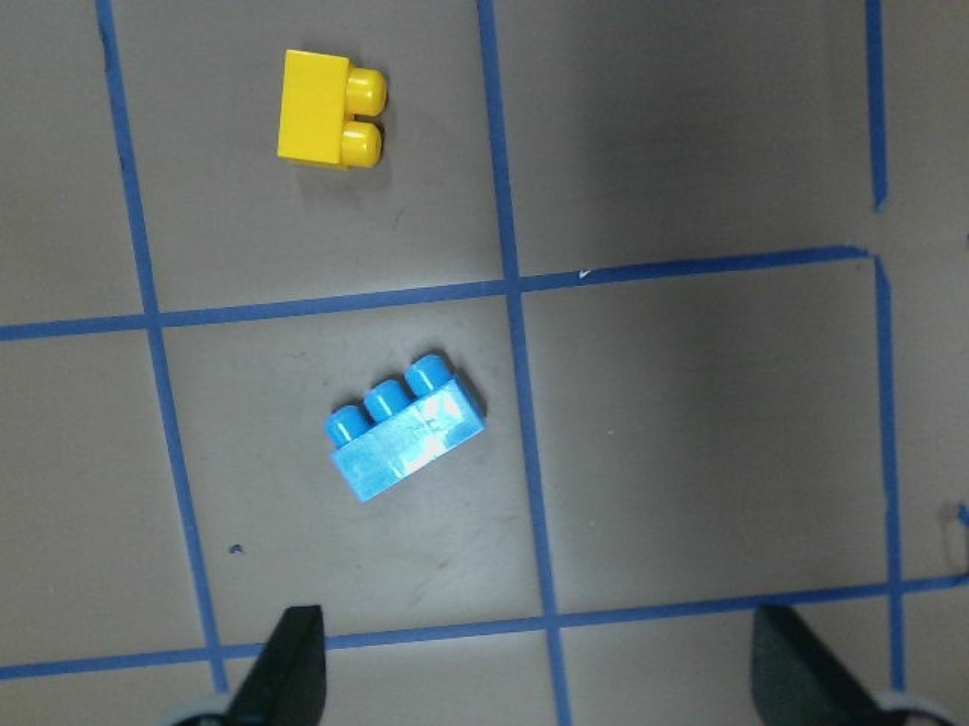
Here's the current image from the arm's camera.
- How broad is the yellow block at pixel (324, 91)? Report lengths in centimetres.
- Approx. 5.6 cm.
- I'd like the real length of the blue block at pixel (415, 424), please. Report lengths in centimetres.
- Approx. 9.5 cm.
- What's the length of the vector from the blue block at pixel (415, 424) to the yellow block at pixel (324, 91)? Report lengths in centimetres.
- Approx. 20.9 cm.
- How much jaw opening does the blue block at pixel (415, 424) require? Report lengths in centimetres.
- Approx. 5.9 cm.
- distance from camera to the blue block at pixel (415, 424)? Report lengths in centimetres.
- Approx. 44.4 cm.
